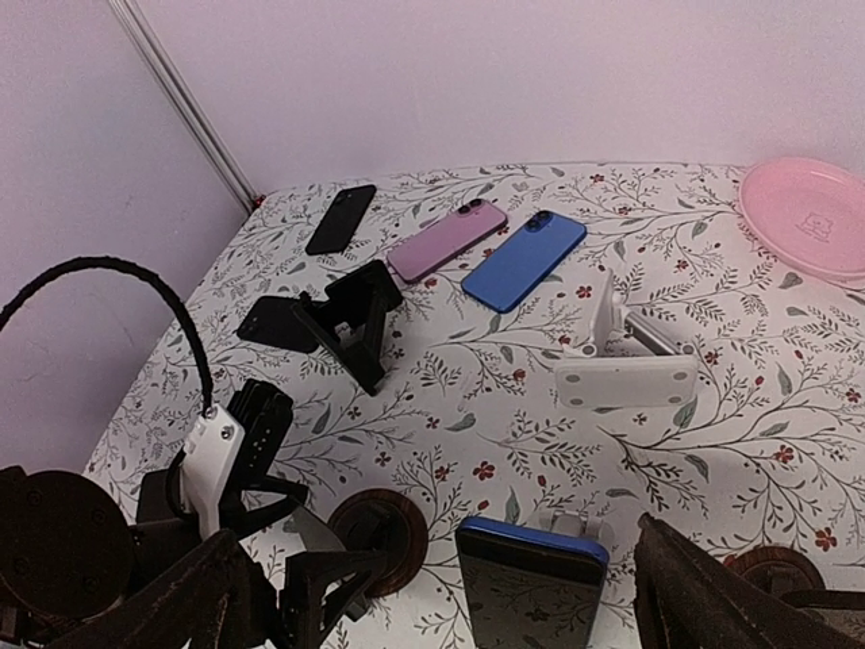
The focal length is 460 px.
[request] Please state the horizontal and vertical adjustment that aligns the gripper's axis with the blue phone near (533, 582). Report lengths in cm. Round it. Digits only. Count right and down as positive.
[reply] (+4, +10)
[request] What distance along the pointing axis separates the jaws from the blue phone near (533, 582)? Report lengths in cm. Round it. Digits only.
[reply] 5
